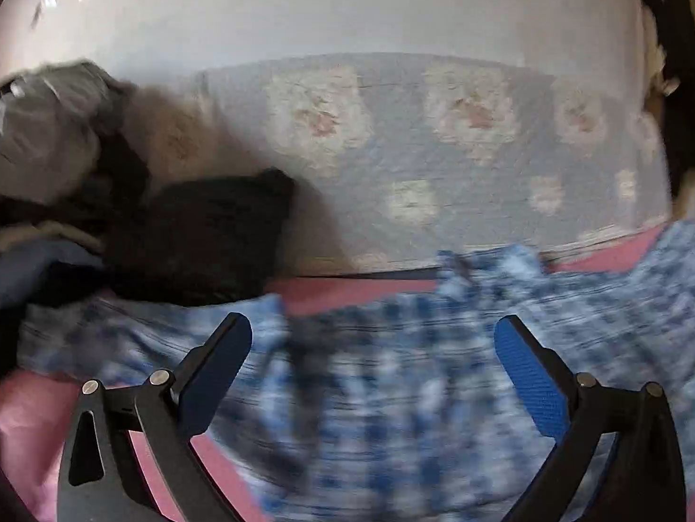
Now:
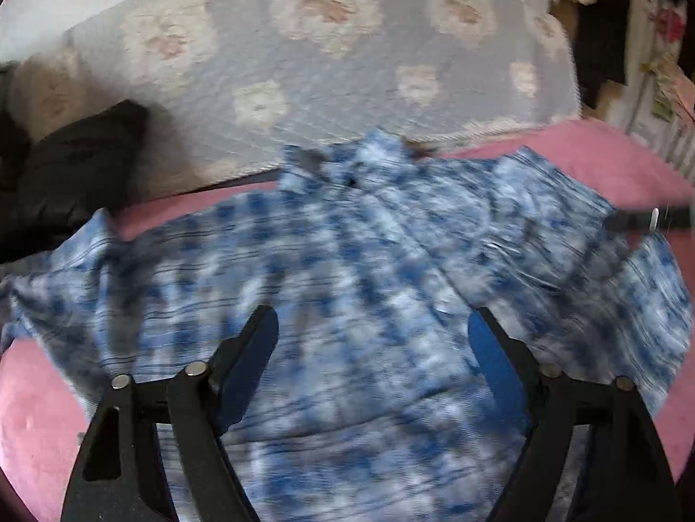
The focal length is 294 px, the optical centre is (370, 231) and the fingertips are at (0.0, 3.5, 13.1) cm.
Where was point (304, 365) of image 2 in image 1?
[479, 452]
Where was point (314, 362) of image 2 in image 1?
[486, 450]
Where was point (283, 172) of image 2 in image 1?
[444, 278]
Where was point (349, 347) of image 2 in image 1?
[510, 438]
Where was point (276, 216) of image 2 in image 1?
[440, 320]
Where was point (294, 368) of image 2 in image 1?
[472, 455]
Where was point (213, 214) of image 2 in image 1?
[380, 310]
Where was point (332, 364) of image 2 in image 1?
[499, 451]
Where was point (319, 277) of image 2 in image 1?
[483, 380]
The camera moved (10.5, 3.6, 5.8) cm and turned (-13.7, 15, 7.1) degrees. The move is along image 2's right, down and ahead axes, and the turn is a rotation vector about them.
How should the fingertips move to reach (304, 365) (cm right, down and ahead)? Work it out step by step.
In image 1: (479, 452)
Lens distortion: too large to triangulate
Depth by eye ≈ 18.6 cm
Right of the camera ≈ -4.6 cm
Down from the camera ≈ 9.3 cm
From the fingertips = (right, down, depth) - fingertips = (-4.6, 9.3, 18.6) - (0.0, 3.5, 13.1) = (-4.6, 5.8, 5.5) cm
Between the fingers? no
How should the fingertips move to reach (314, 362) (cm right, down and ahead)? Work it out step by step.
In image 1: (486, 450)
Lens distortion: too large to triangulate
Depth by eye ≈ 18.9 cm
Right of the camera ≈ -3.9 cm
Down from the camera ≈ 9.2 cm
From the fingertips = (right, down, depth) - fingertips = (-3.9, 9.2, 18.9) - (0.0, 3.5, 13.1) = (-3.9, 5.7, 5.8) cm
Between the fingers? no
